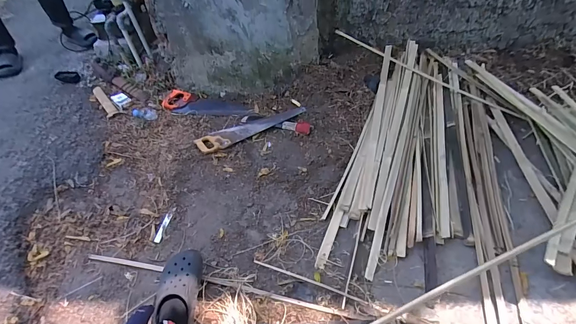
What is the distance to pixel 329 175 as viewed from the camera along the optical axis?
128.9 centimetres

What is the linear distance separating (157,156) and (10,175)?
54.5 cm

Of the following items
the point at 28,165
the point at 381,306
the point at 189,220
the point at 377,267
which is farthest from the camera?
the point at 28,165

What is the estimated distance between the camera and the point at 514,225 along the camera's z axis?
106.8 cm

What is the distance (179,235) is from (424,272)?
818mm

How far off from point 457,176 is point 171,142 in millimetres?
1207

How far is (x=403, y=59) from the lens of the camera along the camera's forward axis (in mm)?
1607

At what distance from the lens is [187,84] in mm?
1669

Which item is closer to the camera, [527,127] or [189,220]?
[189,220]

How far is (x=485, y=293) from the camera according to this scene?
896mm

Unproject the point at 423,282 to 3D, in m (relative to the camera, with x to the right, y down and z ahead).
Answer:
(0.399, 0.355, 0.931)

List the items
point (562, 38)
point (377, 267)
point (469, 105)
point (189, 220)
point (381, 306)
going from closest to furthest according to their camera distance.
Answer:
point (381, 306) < point (377, 267) < point (189, 220) < point (469, 105) < point (562, 38)

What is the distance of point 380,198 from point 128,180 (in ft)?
3.296

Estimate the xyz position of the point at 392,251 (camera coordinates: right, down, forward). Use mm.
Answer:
(337, 288, 1015)

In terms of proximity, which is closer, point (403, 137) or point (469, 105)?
point (403, 137)

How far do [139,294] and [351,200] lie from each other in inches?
29.89

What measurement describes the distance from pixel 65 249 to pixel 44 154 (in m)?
0.481

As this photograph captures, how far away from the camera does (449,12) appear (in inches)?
66.15

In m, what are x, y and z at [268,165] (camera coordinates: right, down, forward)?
(-0.083, 0.014, 1.326)

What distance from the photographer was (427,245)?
99.5cm

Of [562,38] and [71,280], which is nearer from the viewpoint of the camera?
[71,280]

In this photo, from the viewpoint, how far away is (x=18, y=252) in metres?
1.049

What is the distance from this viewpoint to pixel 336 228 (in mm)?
1095
